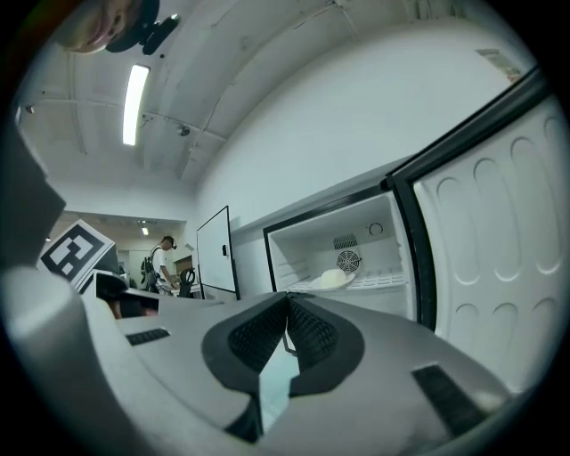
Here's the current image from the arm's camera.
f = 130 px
Comparing the spot at pixel (386, 192) and the spot at pixel (347, 152), the smaller distance from the camera belongs to the spot at pixel (386, 192).
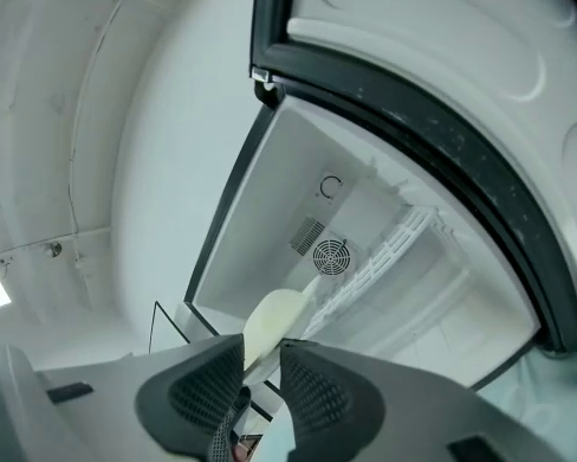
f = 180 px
Comparing the spot at pixel (166, 167) and the spot at pixel (123, 159), the smaller distance from the camera belongs to the spot at pixel (166, 167).
